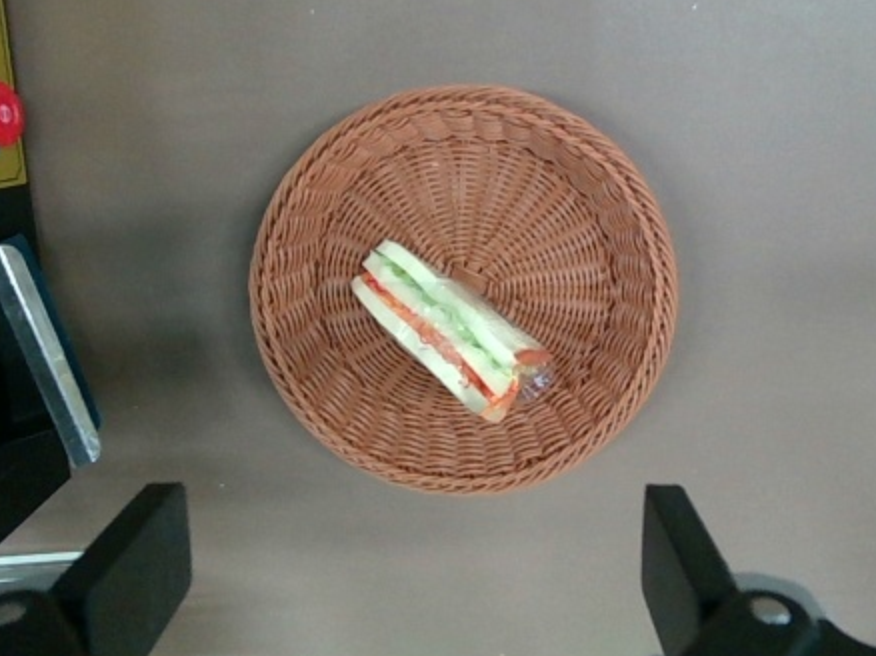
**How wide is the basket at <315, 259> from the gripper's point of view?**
0.29 meters.

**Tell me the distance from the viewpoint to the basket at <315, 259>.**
0.57 meters.

